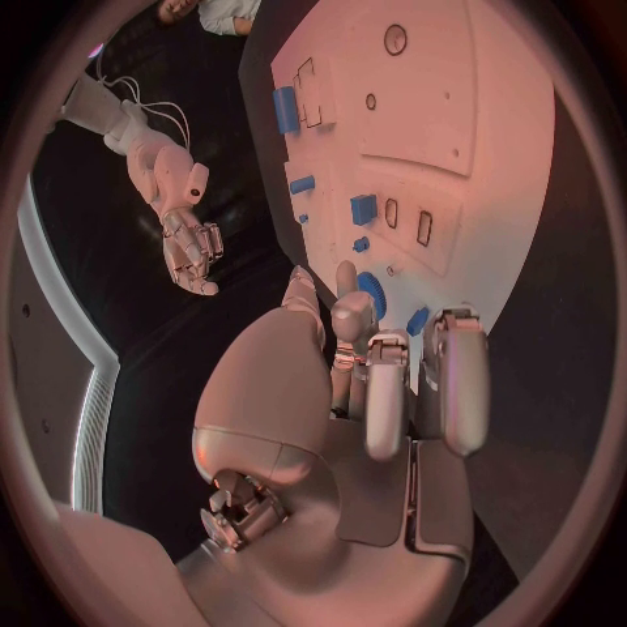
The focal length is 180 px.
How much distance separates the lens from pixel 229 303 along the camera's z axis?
92.0cm

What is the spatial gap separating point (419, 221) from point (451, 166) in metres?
0.046

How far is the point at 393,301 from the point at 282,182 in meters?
0.370

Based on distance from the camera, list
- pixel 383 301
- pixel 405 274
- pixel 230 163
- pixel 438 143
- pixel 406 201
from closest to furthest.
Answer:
pixel 438 143
pixel 406 201
pixel 405 274
pixel 383 301
pixel 230 163

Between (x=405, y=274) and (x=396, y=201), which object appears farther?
(x=405, y=274)

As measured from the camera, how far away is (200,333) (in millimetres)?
818

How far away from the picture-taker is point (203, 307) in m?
0.938

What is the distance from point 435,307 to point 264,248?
3.696 feet

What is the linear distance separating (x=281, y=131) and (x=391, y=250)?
8.62 inches

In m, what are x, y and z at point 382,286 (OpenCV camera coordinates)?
(0.084, -0.028, 0.219)

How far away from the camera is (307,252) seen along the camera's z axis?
431 mm

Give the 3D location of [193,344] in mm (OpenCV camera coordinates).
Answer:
(-633, 126, 784)

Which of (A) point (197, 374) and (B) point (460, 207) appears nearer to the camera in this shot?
(B) point (460, 207)

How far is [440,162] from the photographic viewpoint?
8.6 centimetres

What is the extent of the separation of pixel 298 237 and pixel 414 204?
0.368 metres

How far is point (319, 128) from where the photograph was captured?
0.624 ft

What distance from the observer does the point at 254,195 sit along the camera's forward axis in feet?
3.131

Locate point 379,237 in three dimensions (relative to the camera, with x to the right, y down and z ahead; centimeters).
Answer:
(7.2, -7.0, 18.8)

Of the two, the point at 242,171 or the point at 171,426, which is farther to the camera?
the point at 242,171

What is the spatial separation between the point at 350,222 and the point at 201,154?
42.56 inches

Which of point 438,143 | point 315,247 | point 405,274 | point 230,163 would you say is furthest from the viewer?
point 230,163

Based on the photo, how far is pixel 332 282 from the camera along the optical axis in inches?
14.21

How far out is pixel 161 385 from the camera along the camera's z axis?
2.152ft
